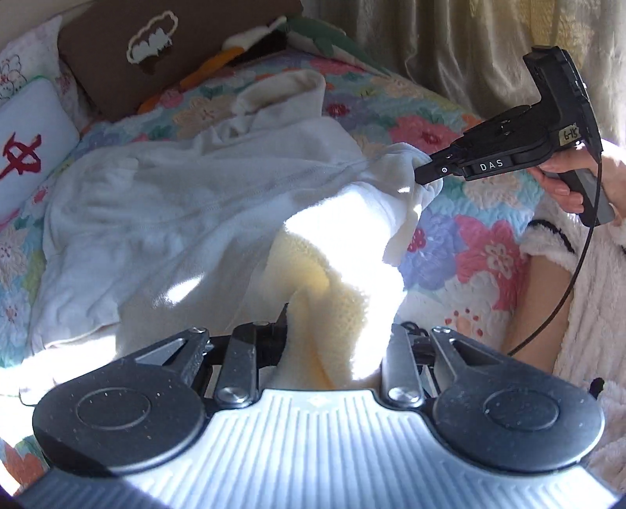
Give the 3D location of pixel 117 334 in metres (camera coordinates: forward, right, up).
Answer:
(0.292, -0.248, -0.115)

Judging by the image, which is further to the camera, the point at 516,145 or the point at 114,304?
the point at 114,304

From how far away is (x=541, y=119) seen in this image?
0.575ft

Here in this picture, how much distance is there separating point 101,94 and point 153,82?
143 mm

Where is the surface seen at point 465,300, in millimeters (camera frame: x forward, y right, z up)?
(345, 195, -76)

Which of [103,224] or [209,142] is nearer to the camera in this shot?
[103,224]

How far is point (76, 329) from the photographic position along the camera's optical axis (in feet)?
0.913

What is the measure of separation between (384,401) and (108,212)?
1.617 feet

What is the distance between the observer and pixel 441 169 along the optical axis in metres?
0.247

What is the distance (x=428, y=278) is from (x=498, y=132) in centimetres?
20.5

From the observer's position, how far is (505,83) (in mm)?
624

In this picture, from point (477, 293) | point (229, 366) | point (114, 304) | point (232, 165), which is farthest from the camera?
point (232, 165)

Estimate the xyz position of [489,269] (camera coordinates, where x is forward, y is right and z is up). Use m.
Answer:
(0.370, 0.248, -0.039)

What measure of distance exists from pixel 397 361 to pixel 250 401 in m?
0.041

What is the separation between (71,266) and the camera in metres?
0.339

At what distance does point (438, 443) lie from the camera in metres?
0.046

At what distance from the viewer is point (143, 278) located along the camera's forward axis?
0.340 metres

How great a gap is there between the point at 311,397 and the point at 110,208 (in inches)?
18.96

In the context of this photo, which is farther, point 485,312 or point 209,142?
point 209,142

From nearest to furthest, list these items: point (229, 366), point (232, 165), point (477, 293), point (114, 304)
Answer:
point (229, 366)
point (114, 304)
point (477, 293)
point (232, 165)

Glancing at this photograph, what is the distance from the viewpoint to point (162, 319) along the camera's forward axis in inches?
12.16

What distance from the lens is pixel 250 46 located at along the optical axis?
667 mm

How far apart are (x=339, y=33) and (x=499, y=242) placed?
69.7 centimetres
